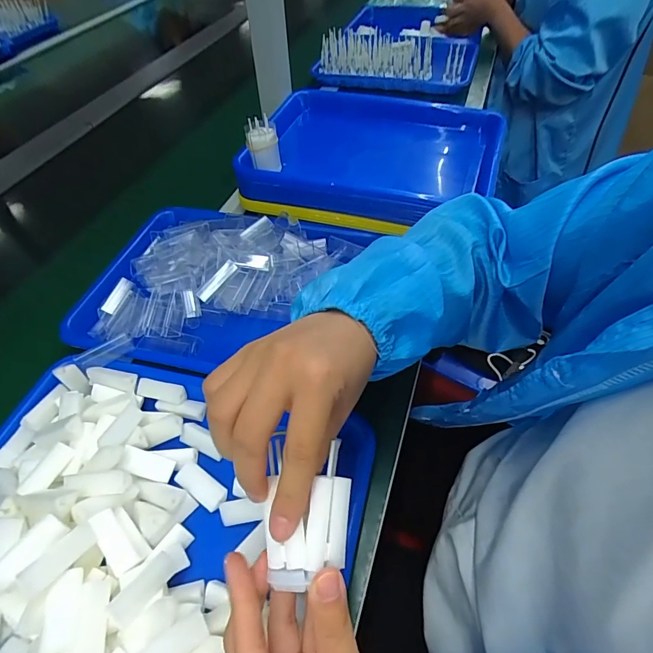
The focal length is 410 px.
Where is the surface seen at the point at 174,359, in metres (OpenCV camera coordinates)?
(-0.152, 0.033, 0.404)

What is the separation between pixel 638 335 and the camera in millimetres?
232

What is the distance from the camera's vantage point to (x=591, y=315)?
292mm

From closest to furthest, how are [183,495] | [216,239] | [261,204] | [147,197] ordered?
[183,495] < [216,239] < [261,204] < [147,197]

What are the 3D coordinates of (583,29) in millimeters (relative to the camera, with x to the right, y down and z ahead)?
(485, -561, 803)

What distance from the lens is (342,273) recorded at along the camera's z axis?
28.8cm

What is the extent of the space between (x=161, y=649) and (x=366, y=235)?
17.57 inches

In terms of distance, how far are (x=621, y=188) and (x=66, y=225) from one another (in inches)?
53.46

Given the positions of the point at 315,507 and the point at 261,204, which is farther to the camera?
the point at 261,204

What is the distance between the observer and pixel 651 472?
21.1cm

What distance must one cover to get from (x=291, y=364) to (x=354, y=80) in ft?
2.646

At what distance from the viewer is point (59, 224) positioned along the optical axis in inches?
47.69

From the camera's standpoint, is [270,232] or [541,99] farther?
[541,99]

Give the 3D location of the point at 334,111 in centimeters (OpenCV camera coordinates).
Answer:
(1.2, -32.9, 63.5)

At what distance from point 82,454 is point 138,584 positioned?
0.120 m

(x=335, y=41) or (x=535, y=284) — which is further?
(x=335, y=41)

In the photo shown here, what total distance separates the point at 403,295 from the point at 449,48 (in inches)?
31.98

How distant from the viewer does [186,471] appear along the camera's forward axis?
0.346 metres

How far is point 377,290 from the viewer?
0.908 ft

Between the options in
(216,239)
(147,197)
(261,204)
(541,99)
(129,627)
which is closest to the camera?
(129,627)

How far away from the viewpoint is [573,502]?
0.252 meters

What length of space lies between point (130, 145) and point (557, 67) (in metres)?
0.935

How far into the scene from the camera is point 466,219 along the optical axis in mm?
370
